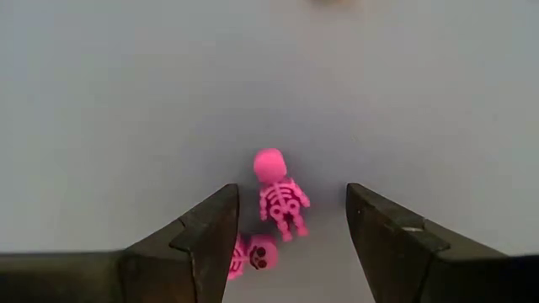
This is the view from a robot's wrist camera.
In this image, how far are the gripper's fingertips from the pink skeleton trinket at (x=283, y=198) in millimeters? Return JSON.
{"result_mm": 13}
